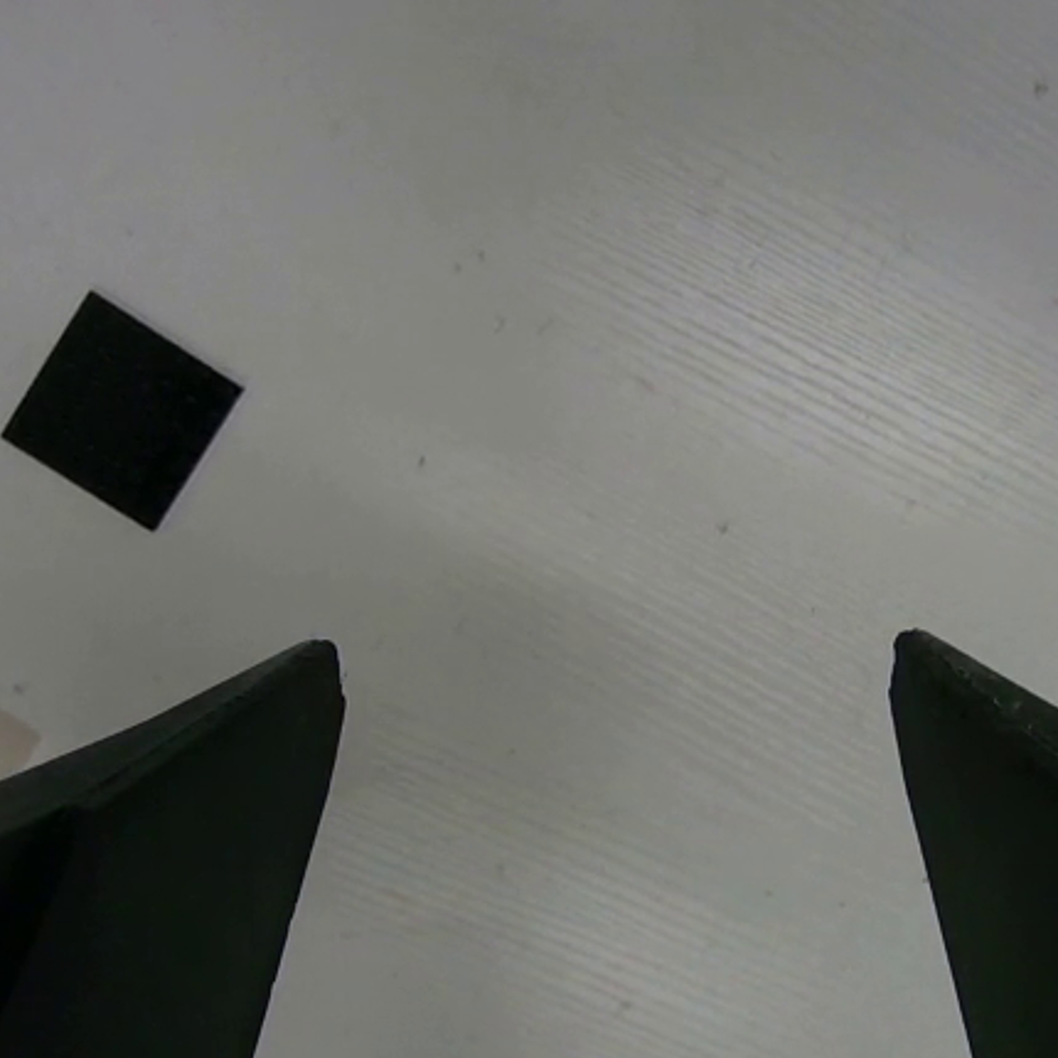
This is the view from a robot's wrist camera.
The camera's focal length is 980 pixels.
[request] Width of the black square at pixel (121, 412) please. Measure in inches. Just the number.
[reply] 1.9
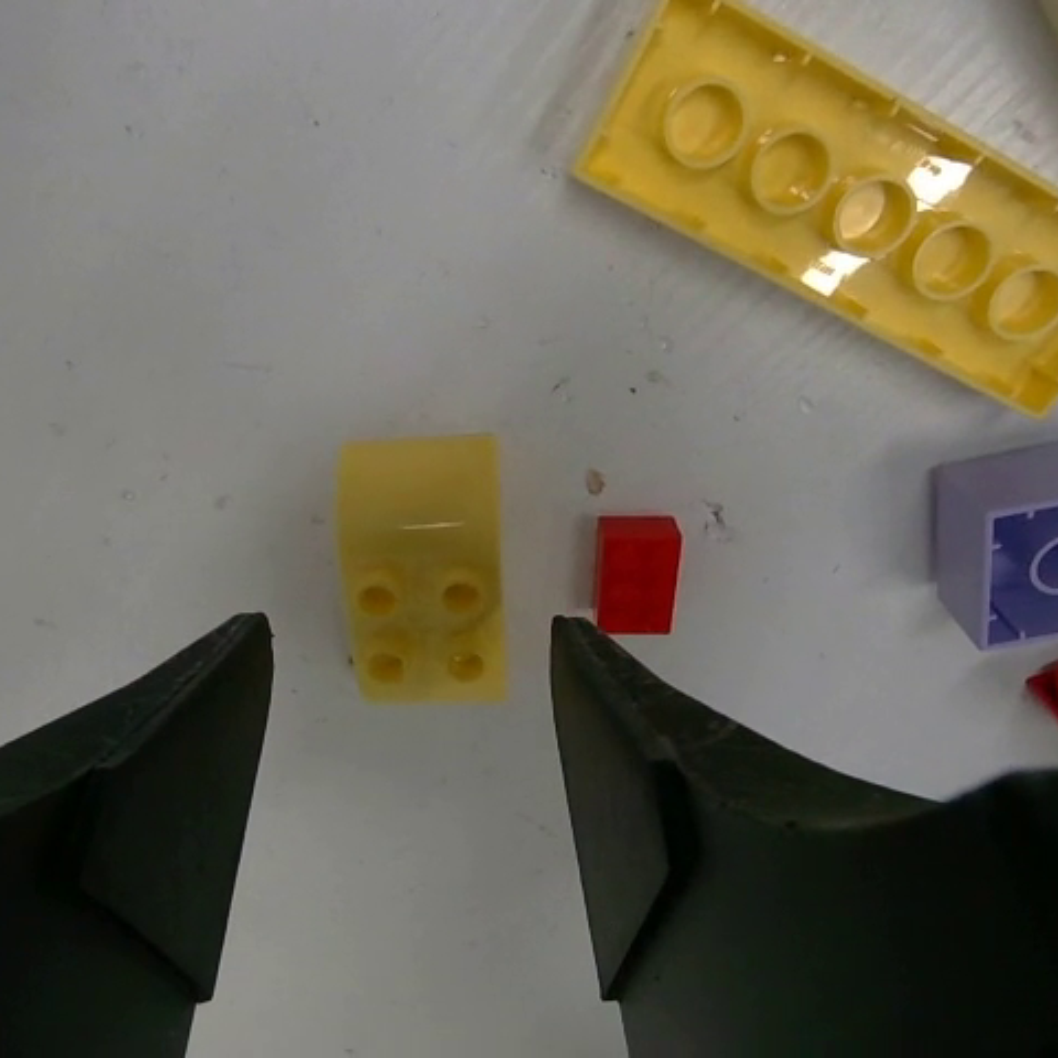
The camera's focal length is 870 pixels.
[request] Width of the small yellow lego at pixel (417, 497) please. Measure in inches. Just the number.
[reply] 1.2
